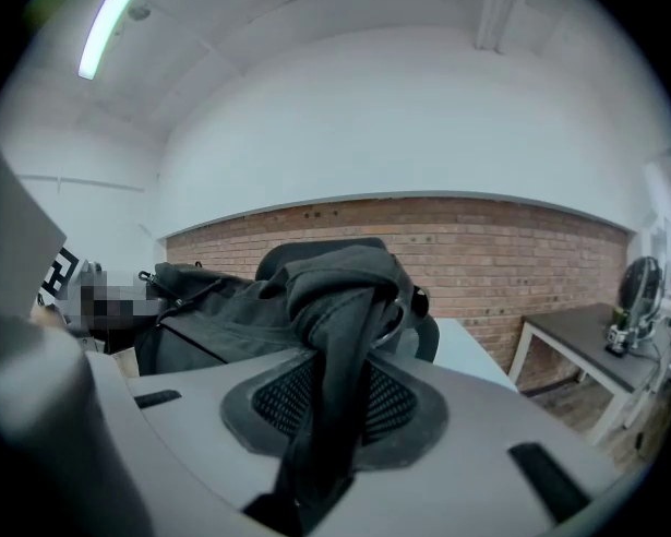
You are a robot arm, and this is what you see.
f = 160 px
* **pixel x=275, y=219 depth from viewpoint (cm):** 107
* **pixel x=214, y=233 z-depth (cm):** 128
* **farther from camera (pixel x=206, y=158 vs pixel x=476, y=331):** pixel x=206, y=158
* **nearest pick (pixel x=239, y=148, pixel x=376, y=124):** pixel x=376, y=124
* **dist pixel x=206, y=158 to pixel x=239, y=148 (cm):** 46
